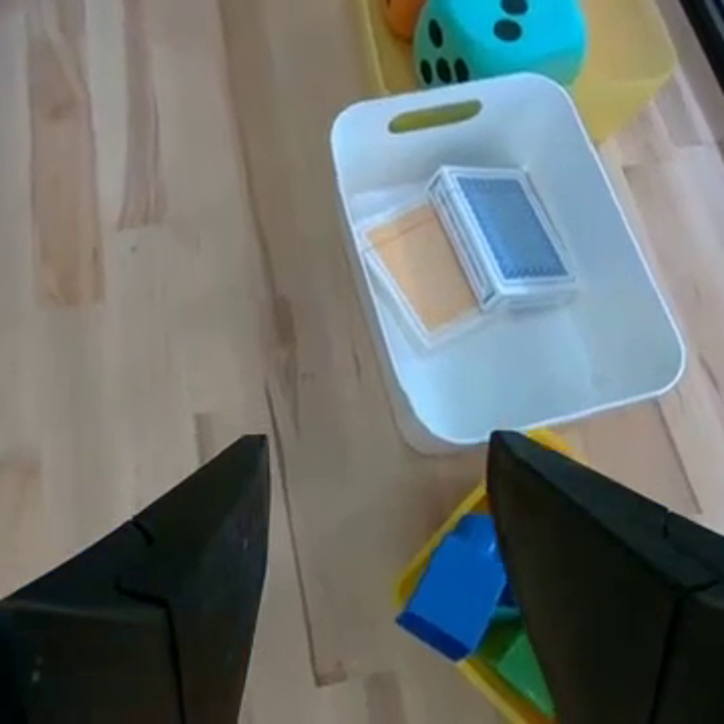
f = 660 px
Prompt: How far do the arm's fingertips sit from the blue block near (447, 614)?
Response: ~0.182 meters.

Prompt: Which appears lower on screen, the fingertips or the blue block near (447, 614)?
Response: The blue block near (447, 614).

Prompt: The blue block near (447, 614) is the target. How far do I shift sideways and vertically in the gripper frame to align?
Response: Right 0.037 meters, down 0.135 meters.

